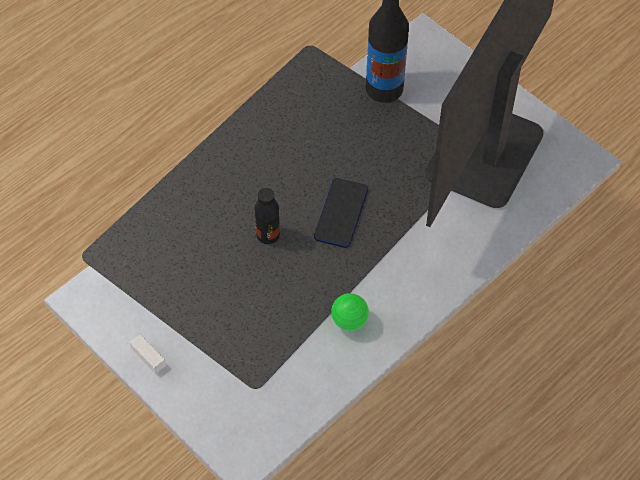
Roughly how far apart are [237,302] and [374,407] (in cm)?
75.1

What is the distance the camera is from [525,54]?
2.590 meters

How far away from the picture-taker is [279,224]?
2.514 metres

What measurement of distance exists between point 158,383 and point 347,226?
462mm

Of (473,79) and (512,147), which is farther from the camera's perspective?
(512,147)

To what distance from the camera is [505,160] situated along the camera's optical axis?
262.6 centimetres

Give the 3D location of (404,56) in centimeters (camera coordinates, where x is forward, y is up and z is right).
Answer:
(262.2, 35.2, 16.2)

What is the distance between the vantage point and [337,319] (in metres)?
2.400

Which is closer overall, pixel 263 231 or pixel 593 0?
pixel 263 231

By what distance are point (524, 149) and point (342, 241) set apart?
41.1cm

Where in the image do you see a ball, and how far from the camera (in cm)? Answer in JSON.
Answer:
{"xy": [350, 312], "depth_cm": 238.8}

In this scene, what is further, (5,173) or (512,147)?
(5,173)

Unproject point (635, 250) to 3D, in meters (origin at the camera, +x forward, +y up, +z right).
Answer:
(3.343, -0.026, 0.772)

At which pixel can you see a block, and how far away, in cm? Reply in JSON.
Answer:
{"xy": [147, 354], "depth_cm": 238.5}

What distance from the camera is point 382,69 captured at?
2628 millimetres

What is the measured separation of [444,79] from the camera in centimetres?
274.9

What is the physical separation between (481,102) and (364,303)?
0.406m

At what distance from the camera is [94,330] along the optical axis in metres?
2.437

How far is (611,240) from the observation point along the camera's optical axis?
3.358m
